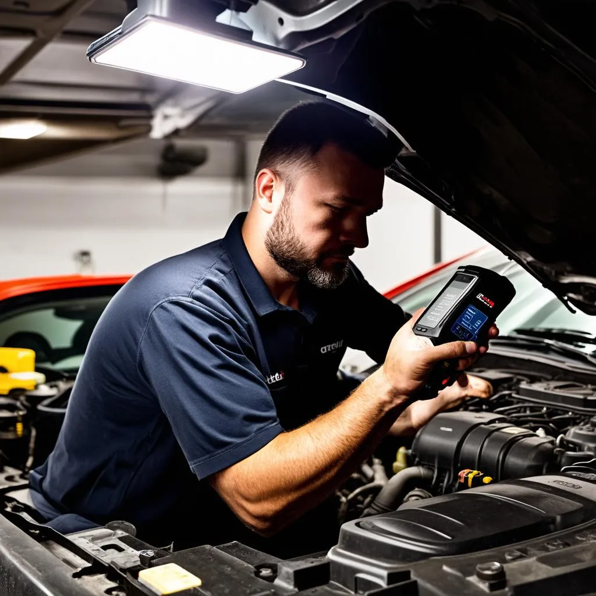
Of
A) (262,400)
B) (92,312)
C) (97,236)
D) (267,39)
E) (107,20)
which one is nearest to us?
(267,39)

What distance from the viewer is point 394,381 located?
121 centimetres

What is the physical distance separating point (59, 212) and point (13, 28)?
4335 millimetres

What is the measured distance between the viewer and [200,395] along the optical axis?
129 centimetres

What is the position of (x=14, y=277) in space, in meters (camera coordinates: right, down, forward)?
(-2.69, -0.19, 7.02)

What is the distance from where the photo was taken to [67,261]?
7.46 meters

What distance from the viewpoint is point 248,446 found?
1261 mm

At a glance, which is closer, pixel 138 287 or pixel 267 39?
pixel 267 39

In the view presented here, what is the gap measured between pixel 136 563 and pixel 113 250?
270 inches

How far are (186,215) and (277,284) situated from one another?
21.9 feet

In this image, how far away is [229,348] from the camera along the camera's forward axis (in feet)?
4.49

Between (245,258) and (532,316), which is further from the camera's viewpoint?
(532,316)

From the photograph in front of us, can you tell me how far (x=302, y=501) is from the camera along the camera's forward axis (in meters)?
1.29

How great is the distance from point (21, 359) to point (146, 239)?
5.63 metres

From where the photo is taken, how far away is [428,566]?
908 mm

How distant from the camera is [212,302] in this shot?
138 centimetres

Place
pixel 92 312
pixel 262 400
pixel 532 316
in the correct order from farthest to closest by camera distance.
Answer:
pixel 92 312 > pixel 532 316 > pixel 262 400

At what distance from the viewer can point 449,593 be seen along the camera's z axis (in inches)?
33.3

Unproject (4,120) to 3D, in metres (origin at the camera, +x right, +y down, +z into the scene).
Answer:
(-2.20, -1.33, 5.55)

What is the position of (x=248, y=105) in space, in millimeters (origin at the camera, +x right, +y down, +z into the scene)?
(-390, -1524, 5863)

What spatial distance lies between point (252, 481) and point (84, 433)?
0.47m

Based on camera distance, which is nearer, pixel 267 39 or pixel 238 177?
pixel 267 39

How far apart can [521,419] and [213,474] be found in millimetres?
879
